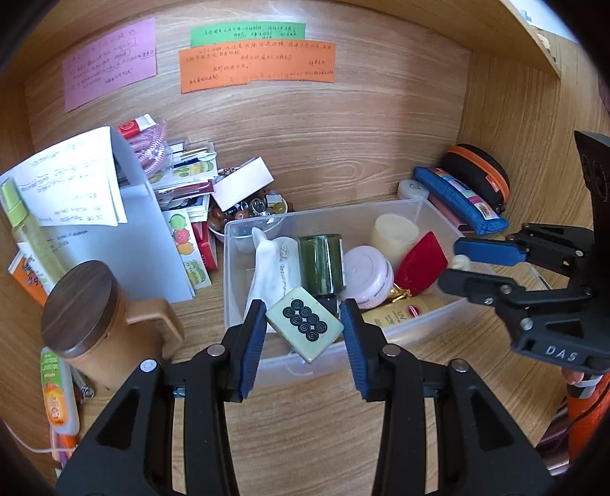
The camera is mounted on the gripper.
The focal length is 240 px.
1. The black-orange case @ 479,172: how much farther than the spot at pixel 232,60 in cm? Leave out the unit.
11.0
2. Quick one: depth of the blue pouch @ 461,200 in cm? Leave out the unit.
33.1
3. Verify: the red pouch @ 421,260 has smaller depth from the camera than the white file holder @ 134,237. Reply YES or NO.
NO
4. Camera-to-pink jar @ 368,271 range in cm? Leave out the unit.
21.2
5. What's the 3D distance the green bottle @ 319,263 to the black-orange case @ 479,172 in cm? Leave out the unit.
35.8
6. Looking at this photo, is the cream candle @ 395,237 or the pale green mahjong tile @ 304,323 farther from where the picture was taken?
cream candle
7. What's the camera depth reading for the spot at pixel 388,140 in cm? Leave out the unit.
36.7
